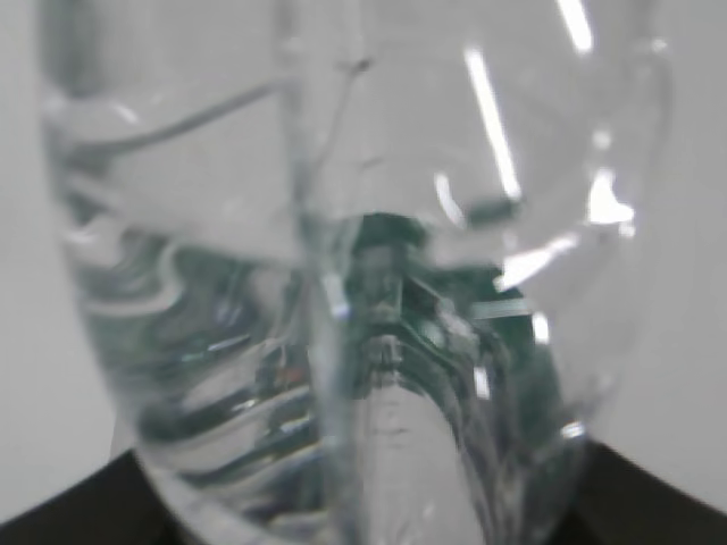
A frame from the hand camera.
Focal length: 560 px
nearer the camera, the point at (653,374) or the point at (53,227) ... The point at (653,374).
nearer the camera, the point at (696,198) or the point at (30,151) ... The point at (696,198).
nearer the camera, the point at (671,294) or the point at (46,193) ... The point at (671,294).
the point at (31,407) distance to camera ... 379 mm.
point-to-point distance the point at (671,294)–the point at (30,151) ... 429 mm.
